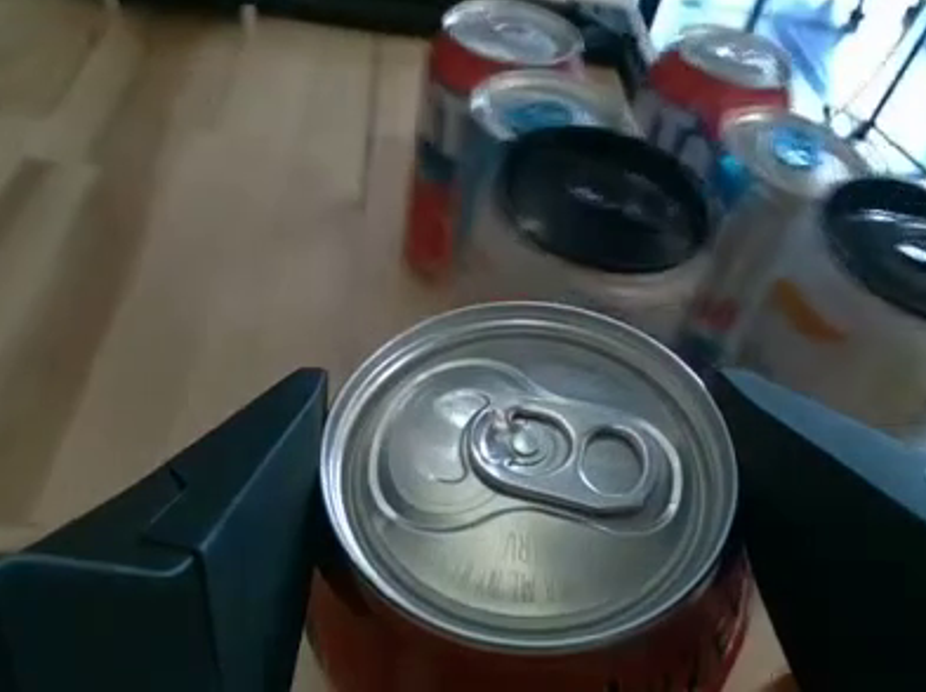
Working rightmost-first in the camera view, which should be grasped before the other, the red cola can located at (533, 570) or the black-topped can located at (905, 295)? -> the black-topped can
Would a block dropped immediately to the image-right of the black-topped can located at (905, 295) crowd the space between the black-topped can located at (905, 295) and the red cola can located at (533, 570)? -> no
Relative to the black-topped can located at (905, 295), does the red cola can located at (533, 570) belong to the background or the foreground of the shot? -> the foreground
Subtracting the camera distance of the black-topped can located at (905, 295) from that of the red cola can located at (533, 570), is the result negative or positive? -> negative
